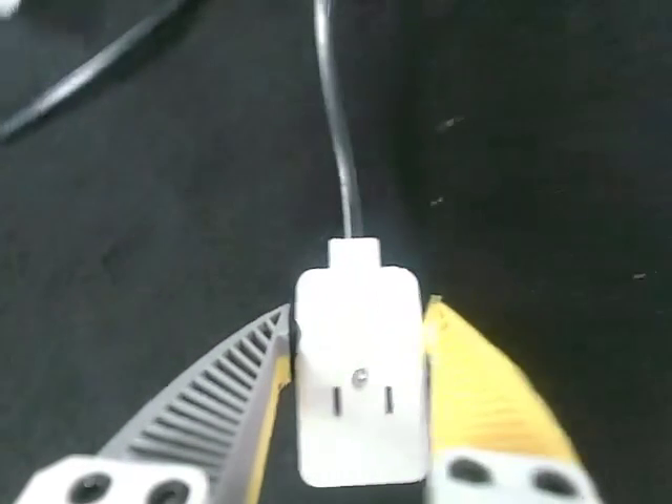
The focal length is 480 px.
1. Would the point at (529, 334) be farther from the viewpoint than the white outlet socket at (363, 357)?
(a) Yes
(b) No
(a)
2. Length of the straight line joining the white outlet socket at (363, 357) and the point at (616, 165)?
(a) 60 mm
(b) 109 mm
(b)
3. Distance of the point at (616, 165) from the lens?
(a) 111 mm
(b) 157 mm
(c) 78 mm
(b)
